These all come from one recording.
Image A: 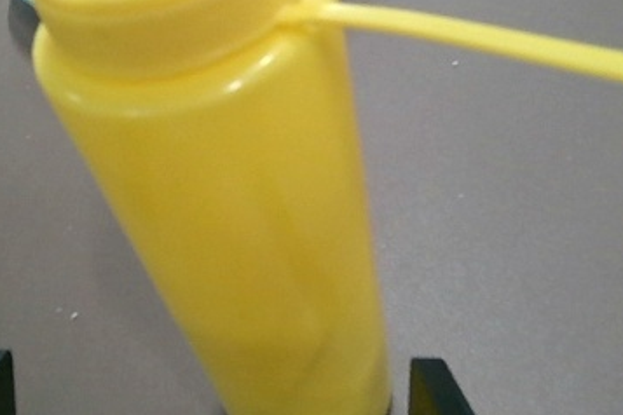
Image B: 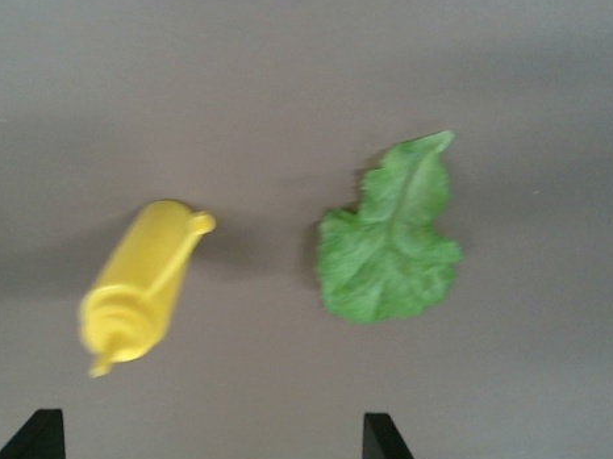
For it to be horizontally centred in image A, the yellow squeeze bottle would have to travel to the right.
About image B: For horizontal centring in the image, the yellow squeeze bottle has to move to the right.
